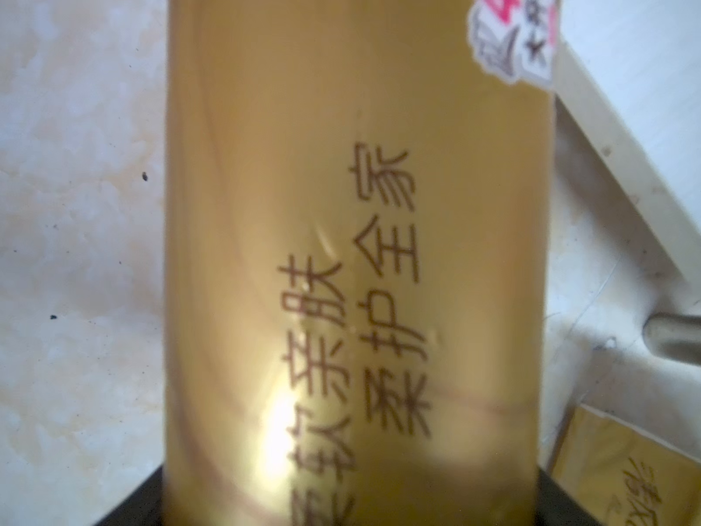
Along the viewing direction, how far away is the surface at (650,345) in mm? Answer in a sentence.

In camera coordinates, the surface at (650,345) has a depth of 166 millimetres.

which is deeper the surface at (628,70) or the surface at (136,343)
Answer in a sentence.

Measured from the camera, the farther of the surface at (628,70) and the surface at (136,343) is the surface at (136,343).

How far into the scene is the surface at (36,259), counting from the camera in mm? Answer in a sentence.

The image puts the surface at (36,259) at a depth of 173 millimetres.

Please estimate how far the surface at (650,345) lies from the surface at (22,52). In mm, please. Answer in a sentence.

The 3D distance between the surface at (650,345) and the surface at (22,52) comes to 412 millimetres.

